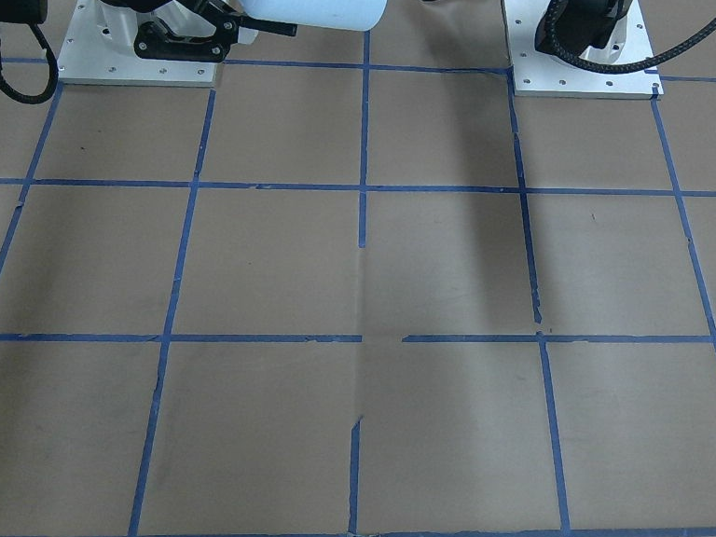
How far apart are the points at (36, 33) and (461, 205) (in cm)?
77.8
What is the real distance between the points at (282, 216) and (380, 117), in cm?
23.3
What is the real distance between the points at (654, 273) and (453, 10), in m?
0.581
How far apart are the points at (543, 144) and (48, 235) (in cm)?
74.0
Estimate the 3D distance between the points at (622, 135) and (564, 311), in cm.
33.5
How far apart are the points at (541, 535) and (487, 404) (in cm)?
16.0
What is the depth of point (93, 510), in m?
0.736
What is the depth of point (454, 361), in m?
0.840
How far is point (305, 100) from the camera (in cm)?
104.5
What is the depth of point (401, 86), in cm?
107.7
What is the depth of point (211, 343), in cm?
83.9
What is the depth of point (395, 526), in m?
0.741
